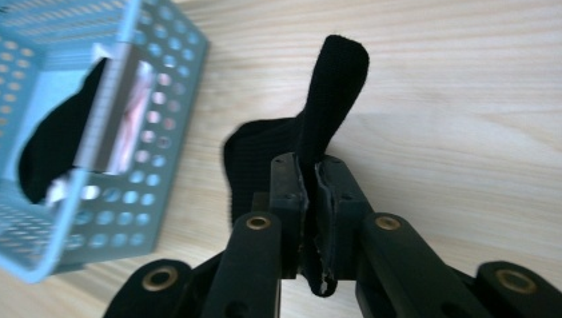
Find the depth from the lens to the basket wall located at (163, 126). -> roughly 22.3 cm
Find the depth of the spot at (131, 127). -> roughly 20.2 cm
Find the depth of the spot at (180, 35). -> roughly 22.8 cm
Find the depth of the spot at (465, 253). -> roughly 15.2 cm
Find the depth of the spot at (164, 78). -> roughly 21.8 cm
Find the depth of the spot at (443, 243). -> roughly 15.6 cm
